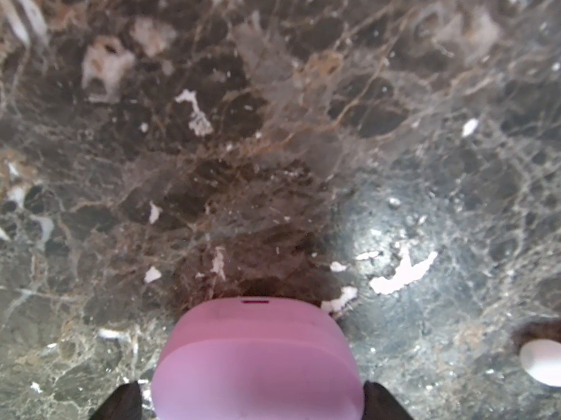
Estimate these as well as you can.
Seen from the wrist camera, the lilac charging case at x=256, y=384 is offset from the fingertips by 3 mm to the right.
From the viewpoint of this photo, the lilac charging case is 80 mm away.
